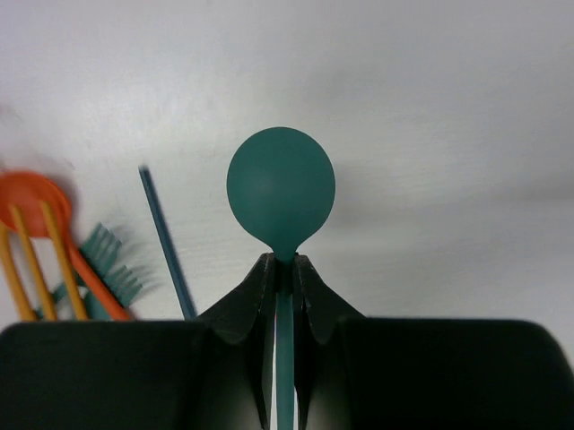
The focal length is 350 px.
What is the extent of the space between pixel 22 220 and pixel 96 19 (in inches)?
4.85

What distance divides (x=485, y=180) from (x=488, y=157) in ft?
0.044

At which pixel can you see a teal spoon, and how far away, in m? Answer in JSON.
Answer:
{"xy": [282, 193], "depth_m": 0.124}

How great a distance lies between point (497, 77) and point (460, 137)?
0.038 meters

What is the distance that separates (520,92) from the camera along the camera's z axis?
196 millimetres

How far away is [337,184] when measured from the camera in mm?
206

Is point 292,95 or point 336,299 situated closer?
point 336,299

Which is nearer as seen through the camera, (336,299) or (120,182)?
(336,299)

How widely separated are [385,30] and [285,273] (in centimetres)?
15.0

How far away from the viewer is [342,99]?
0.200 meters

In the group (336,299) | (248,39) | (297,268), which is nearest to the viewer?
(336,299)

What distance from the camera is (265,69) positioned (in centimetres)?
19.9

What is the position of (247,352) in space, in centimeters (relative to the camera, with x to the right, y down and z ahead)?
(-0.7, 2.5, 6.5)

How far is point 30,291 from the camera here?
21.8 centimetres

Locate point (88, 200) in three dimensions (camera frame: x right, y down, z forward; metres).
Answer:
(-0.117, -0.008, 0.211)

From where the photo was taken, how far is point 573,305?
210 mm

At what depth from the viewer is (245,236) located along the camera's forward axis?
21.1 cm

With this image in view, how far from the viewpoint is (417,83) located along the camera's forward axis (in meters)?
0.197
